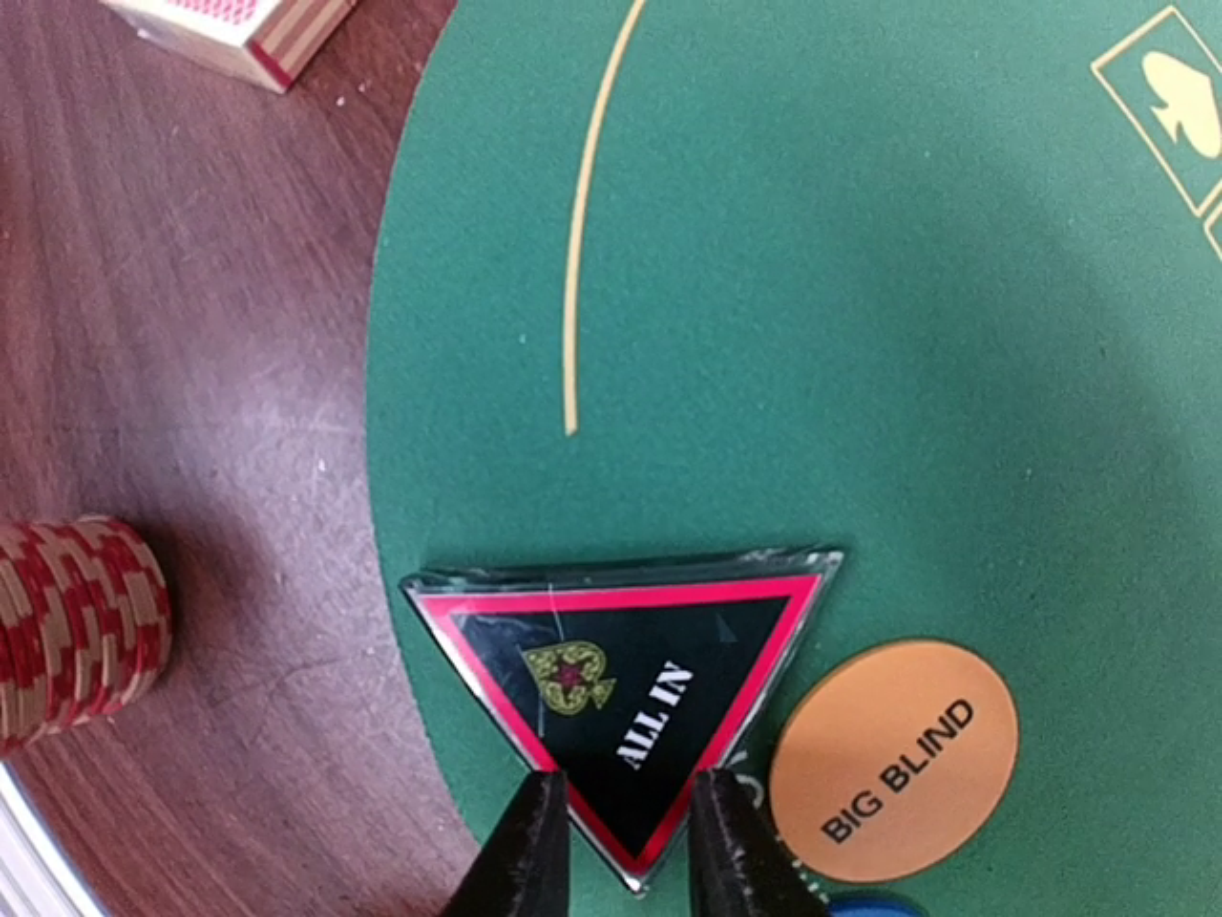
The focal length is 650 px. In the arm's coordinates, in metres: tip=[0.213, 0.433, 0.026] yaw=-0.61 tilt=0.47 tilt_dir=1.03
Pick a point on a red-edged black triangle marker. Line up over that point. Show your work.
Red-edged black triangle marker: pixel (625, 677)
Spot straight below the gripper: (631, 787)
Error right in the picture ≈ -0.001 m
Error up in the picture ≈ 0.021 m
Picture right, in the arm's axes = (cos(yaw), sin(yaw)) = (cos(-0.61), sin(-0.61)) = (0.820, -0.573)
Picture up, in the arm's axes = (-sin(yaw), cos(yaw)) = (0.573, 0.820)
Move = error right × picture right + error up × picture up = -0.001 × (0.820, -0.573) + 0.021 × (0.573, 0.820) = (0.011, 0.018) m
Target = tip + move = (0.213, 0.433) + (0.011, 0.018) = (0.224, 0.451) m
Length of the move = √(0.011² + 0.018²) = 0.021 m
Lined up already (within 0.02 m)? 0.021 ≥ 0.02, so no
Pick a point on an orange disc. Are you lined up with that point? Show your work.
Orange disc: pixel (892, 765)
Spot straight below the gripper: (631, 787)
Error right in the picture ≈ 0.046 m
Error up in the picture ≈ -0.001 m
Picture right, in the arm's axes = (cos(yaw), sin(yaw)) = (cos(-0.61), sin(-0.61)) = (0.820, -0.573)
Picture up, in the arm's axes = (-sin(yaw), cos(yaw)) = (0.573, 0.820)
Move = error right × picture right + error up × picture up = 0.046 × (0.820, -0.573) + (-0.001) × (0.573, 0.820) = (0.037, -0.027) m
Target = tip + move = (0.213, 0.433) + (0.037, -0.027) = (0.250, 0.406) m
Length of the move = √(0.037² + (-0.027)²) = 0.046 m
Lined up (within 0.02 m)? 0.046 ≥ 0.02, so no
